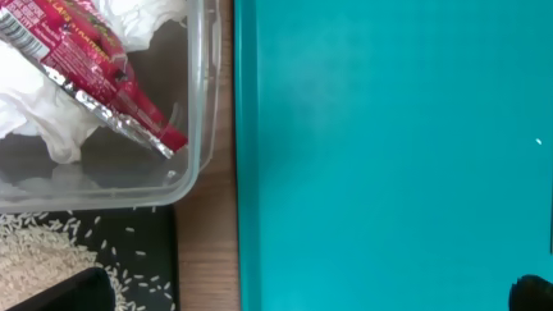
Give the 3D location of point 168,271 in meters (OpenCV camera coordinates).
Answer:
(-0.081, 0.088, 0.324)

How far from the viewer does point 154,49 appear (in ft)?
0.922

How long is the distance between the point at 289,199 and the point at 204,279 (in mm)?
92

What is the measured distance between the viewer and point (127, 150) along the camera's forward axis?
11.36 inches

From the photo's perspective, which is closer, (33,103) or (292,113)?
(33,103)

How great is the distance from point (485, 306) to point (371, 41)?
25.5 centimetres

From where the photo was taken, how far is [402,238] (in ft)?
1.115

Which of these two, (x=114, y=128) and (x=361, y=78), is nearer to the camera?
(x=114, y=128)

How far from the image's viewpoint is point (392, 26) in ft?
1.016

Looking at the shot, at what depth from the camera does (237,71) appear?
0.295 m

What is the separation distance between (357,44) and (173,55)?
13.4 cm

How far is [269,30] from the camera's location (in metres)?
0.302

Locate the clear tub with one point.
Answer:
(200, 67)

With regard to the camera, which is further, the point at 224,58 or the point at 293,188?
the point at 293,188

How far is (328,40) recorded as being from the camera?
30.7 cm

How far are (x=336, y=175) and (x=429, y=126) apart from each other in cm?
8.6

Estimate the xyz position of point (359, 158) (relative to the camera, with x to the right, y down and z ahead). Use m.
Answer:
(0.065, 0.002, 0.325)

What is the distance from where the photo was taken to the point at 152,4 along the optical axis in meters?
0.266
